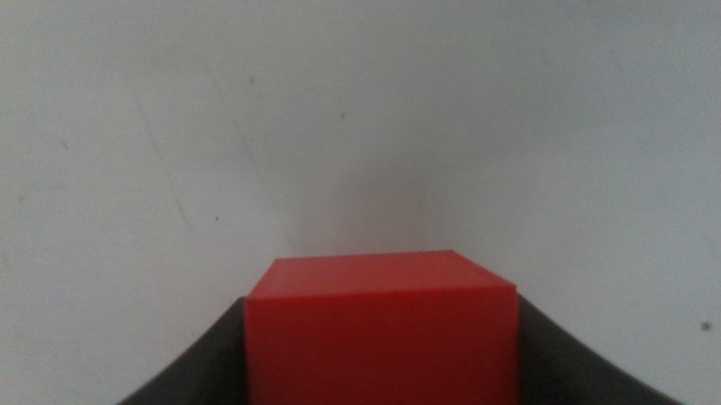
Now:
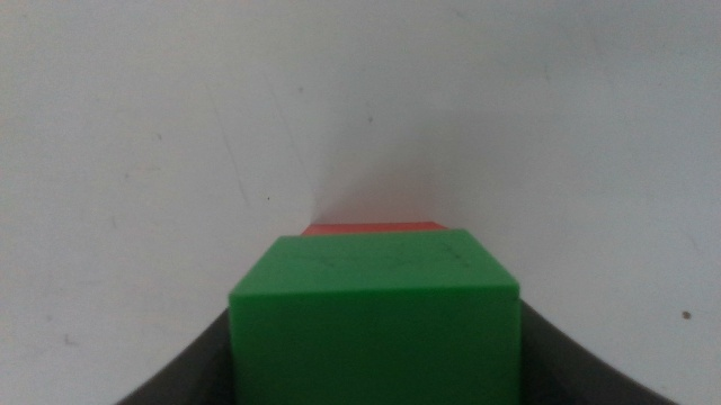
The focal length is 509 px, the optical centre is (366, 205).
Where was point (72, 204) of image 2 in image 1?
out of view
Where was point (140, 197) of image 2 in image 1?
[42, 226]
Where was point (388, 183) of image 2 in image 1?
[368, 193]
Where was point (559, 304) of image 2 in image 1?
[571, 324]
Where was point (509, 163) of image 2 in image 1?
[509, 163]
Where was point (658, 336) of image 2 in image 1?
[677, 352]
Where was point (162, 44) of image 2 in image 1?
[64, 22]
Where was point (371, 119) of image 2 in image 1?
[344, 115]
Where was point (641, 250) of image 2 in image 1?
[656, 256]
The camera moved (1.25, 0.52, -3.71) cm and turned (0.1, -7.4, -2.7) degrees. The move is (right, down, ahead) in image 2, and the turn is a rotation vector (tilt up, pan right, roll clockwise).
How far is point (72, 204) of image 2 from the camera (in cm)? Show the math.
In image 1: out of view, so can't triangulate
Estimated depth ≈ 19.0 cm
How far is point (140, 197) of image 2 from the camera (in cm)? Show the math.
In image 1: (42, 226)
Lens distortion: small
Corrected for the turn = (42, 226) rotated by (-0.1, 7.4, 2.7) degrees = (127, 213)
Shift in y = 213 − 197 = 16 px
Pixels from centre = 213 − 205 = 8 px
Depth = (focal length × move down − pixels from centre × move ahead) / shift = (509 × 0.52 − 8 × (-3.71)) / 16 = (264.68 − (-29.68)) / 16 = 294.36 / 16 = 18.4 cm
